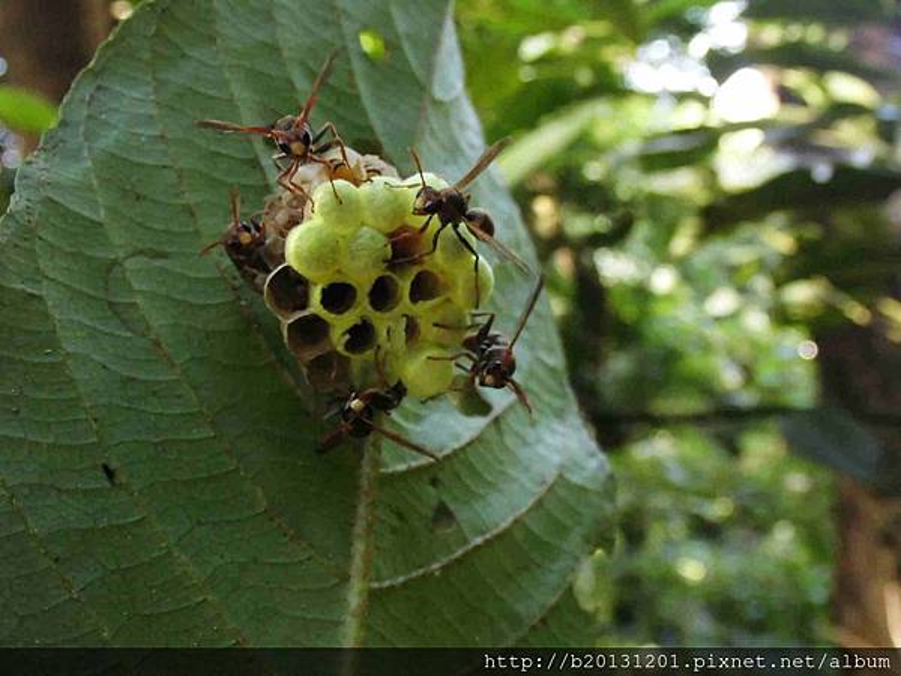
Measured from the camera, the wasp at pixel <460, 212> is 0.13 meters away.
